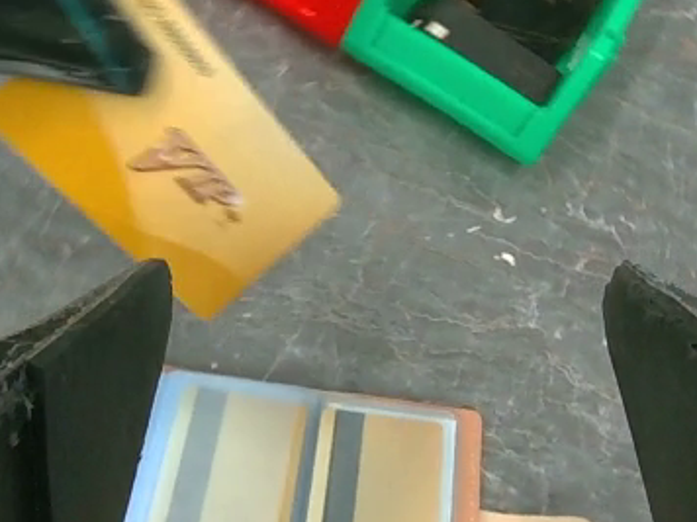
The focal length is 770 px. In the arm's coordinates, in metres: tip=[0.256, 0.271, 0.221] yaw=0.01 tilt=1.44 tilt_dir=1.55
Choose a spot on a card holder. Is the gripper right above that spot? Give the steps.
Card holder: pixel (306, 521)
Where the gripper would land: (297, 482)
Gap right in the picture ≈ 0.004 m
Gap up in the picture ≈ -0.015 m
Picture right, in the arm's axes = (cos(yaw), sin(yaw)) = (cos(0.01), sin(0.01)) = (1.000, 0.010)
Picture up, in the arm's axes = (-sin(yaw), cos(yaw)) = (-0.010, 1.000)
Move = gap right × picture right + gap up × picture up = 0.004 × (1.000, 0.010) + (-0.015) × (-0.010, 1.000) = (0.004, -0.015) m
Target = tip + move = (0.256, 0.271) + (0.004, -0.015) = (0.260, 0.256) m
Distance to move = √(0.004² + (-0.015)²) = 0.016 m
Lined up (within 0.02 m)? 0.016 < 0.02, so yes
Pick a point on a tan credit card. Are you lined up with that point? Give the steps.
Tan credit card: pixel (185, 169)
Where the gripper would land: (297, 482)
Gap right in the picture ≈ -0.046 m
Gap up in the picture ≈ 0.046 m
Picture right, in the arm's axes = (cos(yaw), sin(yaw)) = (cos(0.01), sin(0.01)) = (1.000, 0.010)
Picture up, in the arm's axes = (-sin(yaw), cos(yaw)) = (-0.010, 1.000)
Move = gap right × picture right + gap up × picture up = -0.046 × (1.000, 0.010) + 0.046 × (-0.010, 1.000) = (-0.046, 0.046) m
Target = tip + move = (0.256, 0.271) + (-0.046, 0.046) = (0.210, 0.317) m
Distance to move = √((-0.046)² + 0.046²) = 0.065 m
Lined up (within 0.02 m)? 0.065 ≥ 0.02, so no
